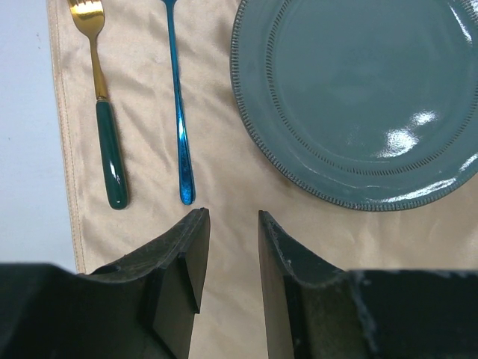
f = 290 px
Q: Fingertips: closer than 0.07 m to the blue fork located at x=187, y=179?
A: no
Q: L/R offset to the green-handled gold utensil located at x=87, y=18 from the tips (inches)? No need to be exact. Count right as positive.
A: -5
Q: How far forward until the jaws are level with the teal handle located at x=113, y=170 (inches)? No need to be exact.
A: 2
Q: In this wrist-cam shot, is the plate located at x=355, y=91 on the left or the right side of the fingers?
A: right
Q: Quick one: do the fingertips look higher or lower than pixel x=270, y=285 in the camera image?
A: higher
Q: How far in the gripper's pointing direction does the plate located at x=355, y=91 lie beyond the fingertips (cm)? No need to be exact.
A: 11
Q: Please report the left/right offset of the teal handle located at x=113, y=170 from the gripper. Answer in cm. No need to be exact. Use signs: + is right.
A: -9
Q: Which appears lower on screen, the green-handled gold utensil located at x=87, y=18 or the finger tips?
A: the finger tips
